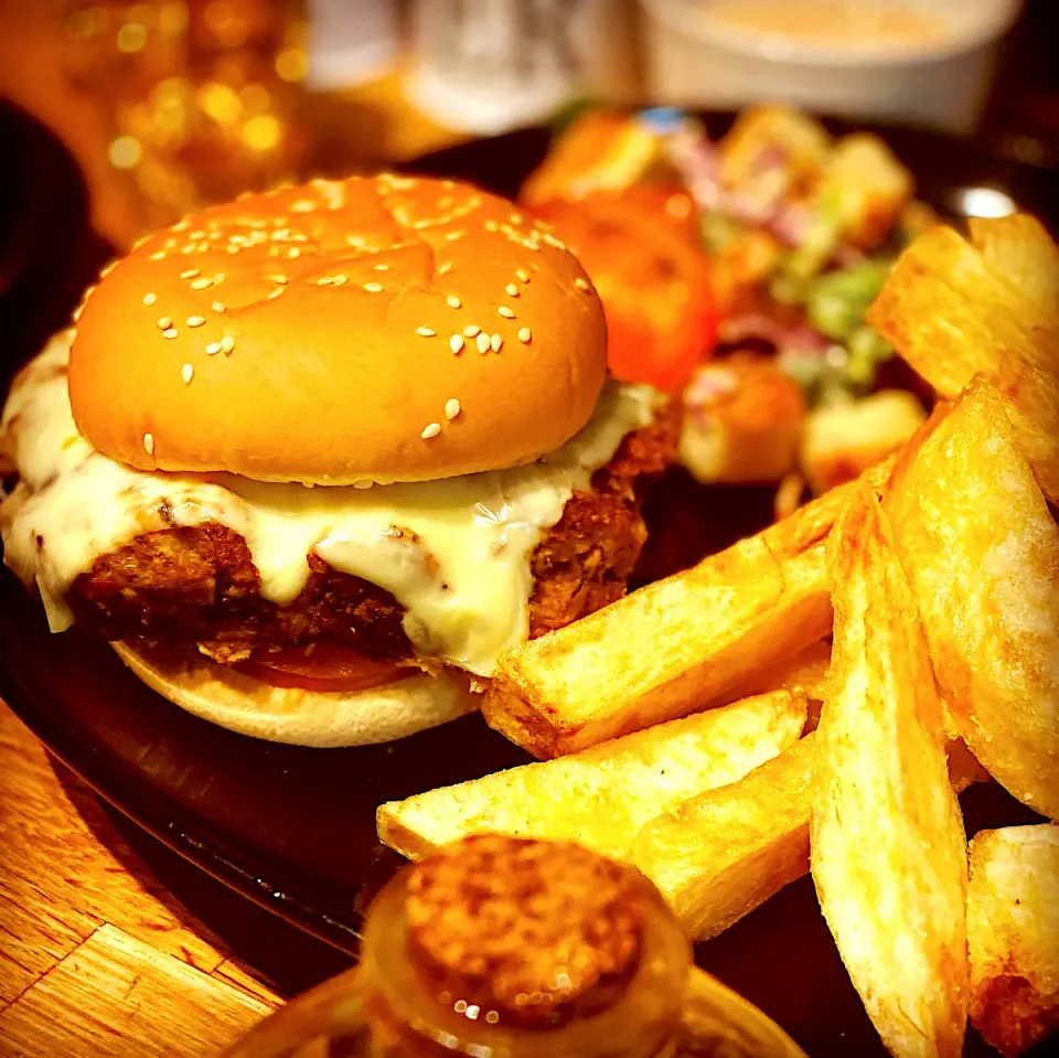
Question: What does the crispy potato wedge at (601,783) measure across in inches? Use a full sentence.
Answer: From the image, the width of the crispy potato wedge at (601,783) is estimated at 0.7 inches.

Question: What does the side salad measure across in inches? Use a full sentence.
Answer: From the image, the width of the side salad is estimated at 4.5 inches.

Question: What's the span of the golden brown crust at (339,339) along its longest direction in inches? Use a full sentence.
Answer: A ruler laid along the golden brown crust at (339,339) would read about 3.8 inches.

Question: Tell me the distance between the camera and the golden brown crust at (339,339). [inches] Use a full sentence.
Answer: From where the picture was taken, the golden brown crust at (339,339) is about 12.5 inches away.

